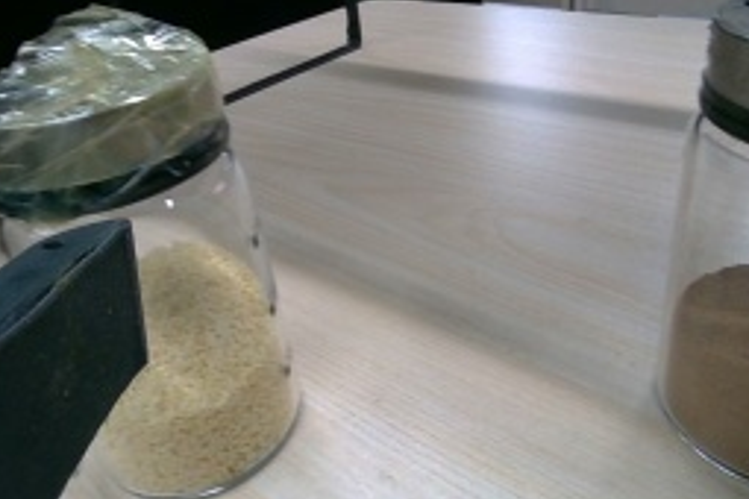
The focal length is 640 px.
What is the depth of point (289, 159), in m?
0.35
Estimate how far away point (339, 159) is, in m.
0.34
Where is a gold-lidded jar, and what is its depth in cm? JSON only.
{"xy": [95, 139], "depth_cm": 12.2}
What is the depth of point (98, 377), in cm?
7.9
